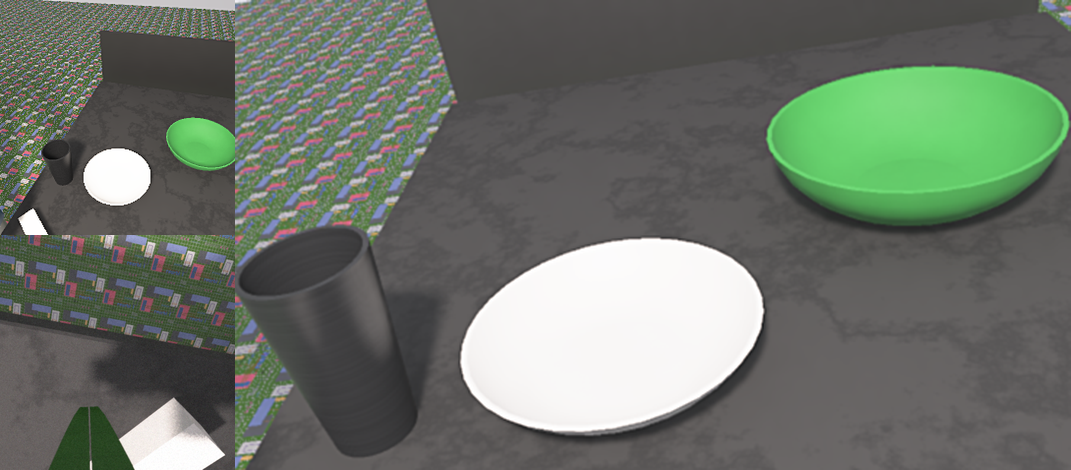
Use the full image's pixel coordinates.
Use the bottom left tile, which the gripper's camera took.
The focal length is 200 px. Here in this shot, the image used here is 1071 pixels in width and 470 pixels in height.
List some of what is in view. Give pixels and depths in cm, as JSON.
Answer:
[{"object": "block", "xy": [170, 441], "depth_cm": 12.7}]

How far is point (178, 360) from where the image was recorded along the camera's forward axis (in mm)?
141

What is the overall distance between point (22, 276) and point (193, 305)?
0.689 m

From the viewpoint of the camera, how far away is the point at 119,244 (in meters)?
0.746

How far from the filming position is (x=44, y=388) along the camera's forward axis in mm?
133

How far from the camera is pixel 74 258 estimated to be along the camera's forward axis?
0.733 meters

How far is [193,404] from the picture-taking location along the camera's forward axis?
155 millimetres

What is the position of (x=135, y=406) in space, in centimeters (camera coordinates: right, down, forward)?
(1.2, 3.9, 14.9)

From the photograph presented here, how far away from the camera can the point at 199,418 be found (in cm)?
16.0

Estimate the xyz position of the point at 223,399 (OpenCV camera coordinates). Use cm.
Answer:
(7.4, 3.4, 15.7)

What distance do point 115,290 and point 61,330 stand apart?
0.712 meters

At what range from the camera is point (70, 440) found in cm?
8.3

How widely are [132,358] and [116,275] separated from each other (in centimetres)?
71.0

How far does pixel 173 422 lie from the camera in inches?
5.32
